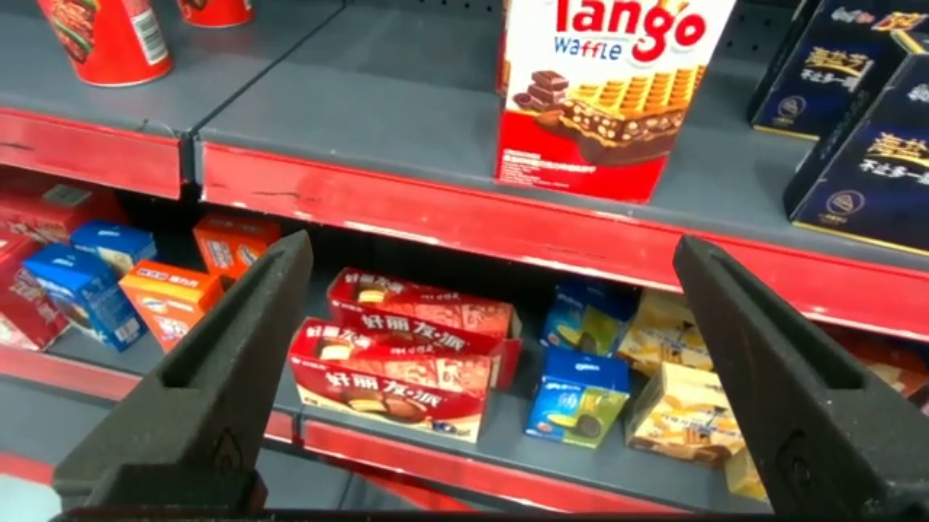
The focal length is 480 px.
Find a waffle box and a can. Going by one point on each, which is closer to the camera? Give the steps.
Waffle box: at (607, 58), depth: about 23.6 cm
Can: at (108, 31), depth: about 32.2 cm
Depths: 23.6 < 32.2
Answer: waffle box
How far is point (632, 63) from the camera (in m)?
0.24
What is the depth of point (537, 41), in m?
0.23
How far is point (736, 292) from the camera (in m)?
0.10
